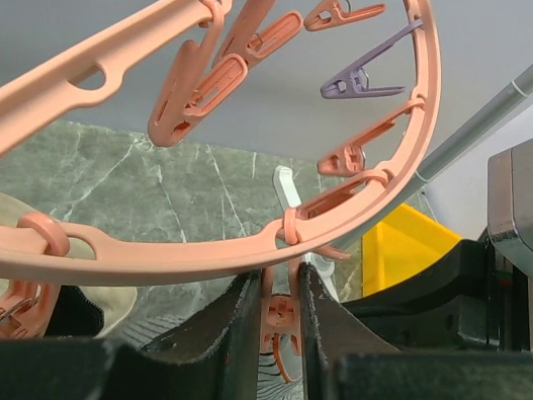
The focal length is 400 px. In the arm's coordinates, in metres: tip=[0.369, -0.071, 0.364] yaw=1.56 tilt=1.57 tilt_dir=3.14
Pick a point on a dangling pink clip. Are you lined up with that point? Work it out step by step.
Dangling pink clip: pixel (280, 320)
Spot straight below the gripper: (283, 271)
Gap right in the image ≈ 0.009 m
Gap up in the image ≈ -0.012 m
Image right, in the arm's axes = (cos(yaw), sin(yaw)) = (cos(1.56), sin(1.56)) = (0.011, 1.000)
Image up, in the arm's axes = (-sin(yaw), cos(yaw)) = (-1.000, 0.011)
Move = gap right × image right + gap up × image up = 0.009 × (0.011, 1.000) + (-0.012) × (-1.000, 0.011) = (0.012, 0.009) m
Target = tip + move = (0.369, -0.071) + (0.012, 0.009) = (0.381, -0.062) m
Distance to move = √(0.012² + 0.009²) = 0.015 m
Lined up (within 0.02 m)? 0.015 < 0.02, so yes
